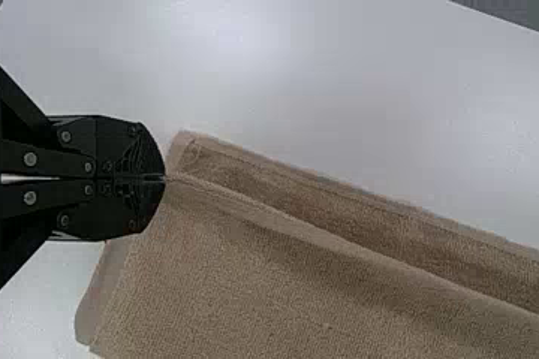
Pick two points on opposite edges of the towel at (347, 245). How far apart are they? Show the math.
Physical size ~ 32.7 cm
Edge pixels: (107, 245), (521, 245)
Size in the image = 521 - 107 = 414 px
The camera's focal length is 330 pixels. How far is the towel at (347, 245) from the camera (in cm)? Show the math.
Depth = focal length * physical size / size in the image = 330 * 32.7 / 414 = 26.1 cm
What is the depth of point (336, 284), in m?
0.241
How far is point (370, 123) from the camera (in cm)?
27.9
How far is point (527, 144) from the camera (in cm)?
27.7
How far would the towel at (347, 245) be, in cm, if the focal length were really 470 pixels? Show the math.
Depth = focal length * physical size / size in the image = 470 * 32.7 / 414 = 37.1 cm
